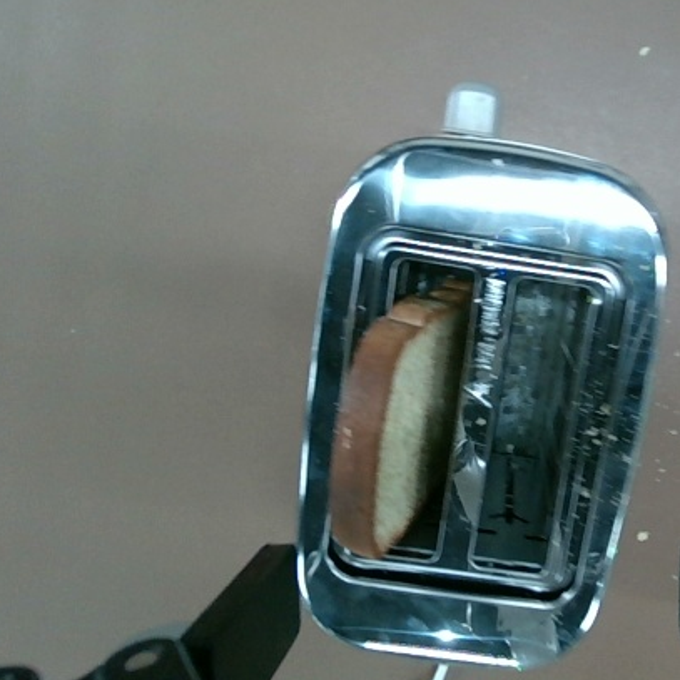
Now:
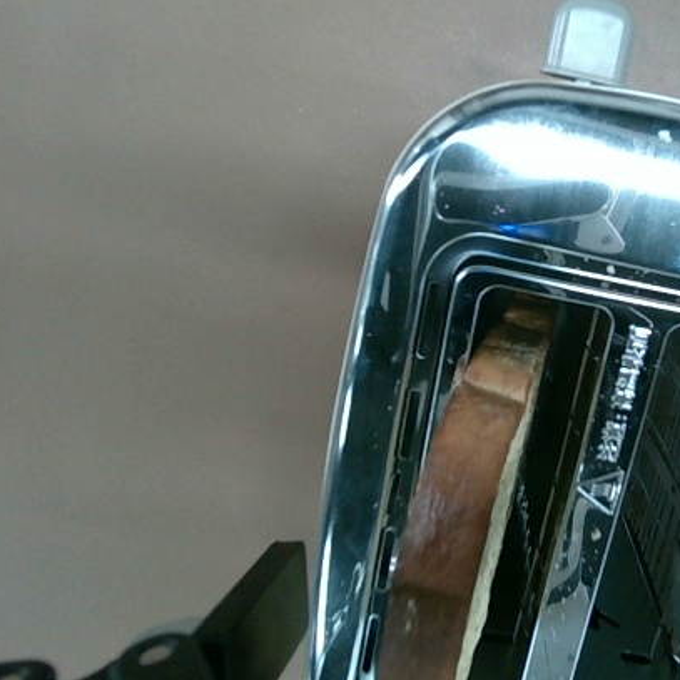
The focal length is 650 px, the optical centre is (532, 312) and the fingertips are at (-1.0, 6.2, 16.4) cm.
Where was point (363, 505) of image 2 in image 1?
[328, 404]
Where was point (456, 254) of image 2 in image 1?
[380, 240]
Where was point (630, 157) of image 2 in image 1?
[478, 175]
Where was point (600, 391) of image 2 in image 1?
[475, 324]
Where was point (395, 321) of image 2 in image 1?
[343, 283]
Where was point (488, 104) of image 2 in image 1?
[397, 149]
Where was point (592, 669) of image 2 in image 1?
[504, 544]
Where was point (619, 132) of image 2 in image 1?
[471, 161]
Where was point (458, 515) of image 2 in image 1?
[373, 380]
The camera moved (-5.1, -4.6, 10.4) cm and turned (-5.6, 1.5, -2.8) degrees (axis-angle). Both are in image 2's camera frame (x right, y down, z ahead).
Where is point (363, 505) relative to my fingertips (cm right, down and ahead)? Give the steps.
Same point in image 1: (328, 404)
Lens distortion: small
Corrected for the turn = (328, 404) rotated by (5.6, -1.5, 2.8) degrees = (308, 330)
Shift in y = 330 − 505 = -175 px
Pixels from centre = 330 − 312 = 18 px
Depth = (focal length × move down − pixels from centre × move ahead) ÷ shift = (650 × (-4.6) − 18 × 10.4) ÷ (-175) = (-2990 − 187.2) ÷ (-175) = -3177.2 ÷ (-175) = 18.2 cm
Right of the camera = (x − centre x) × depth ÷ focal length = (363 − 532) × 18.2 ÷ 650 = -4.7 cm
Down from the camera = (y − centre y) × depth ÷ focal length = (505 − 312) × 18.2 ÷ 650 = 5.4 cm
Offset = (right, down, depth) − fingertips = (-4.7, 5.4, 18.2) − (-1.0, 6.2, 16.4) = (-3.7, -0.8, 1.8) cm
If I closed now, would that point be between the fingertips? no
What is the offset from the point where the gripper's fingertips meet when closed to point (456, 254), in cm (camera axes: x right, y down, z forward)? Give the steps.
Same point in image 1: (380, 240)
Lens distortion: small
Corrected for the turn = (380, 240) rotated by (5.6, -1.5, 2.8) degrees = (365, 166)
Shift in x = 365 − 456 = -91 px
Pixels from centre = 365 − 532 = -167 px
Depth = (focal length × move right − pixels from centre × move ahead) ÷ shift = (650 × (-5.1) − (-167) × 10.4) ÷ (-91) = (-3315 − (-1736.8)) ÷ (-91) = -1578.2 ÷ (-91) = 17.3 cm
Right of the camera = (x − centre x) × depth ÷ focal length = (456 − 532) × 17.3 ÷ 650 = -2.0 cm
Down from the camera = (y − centre y) × depth ÷ focal length = (254 − 312) × 17.3 ÷ 650 = -1.5 cm
Offset = (right, down, depth) − fingertips = (-2.0, -1.5, 17.3) − (-1.0, 6.2, 16.4) = (-1.0, -7.7, 0.9) cm
If I closed now, would that point be between the fingertips? no
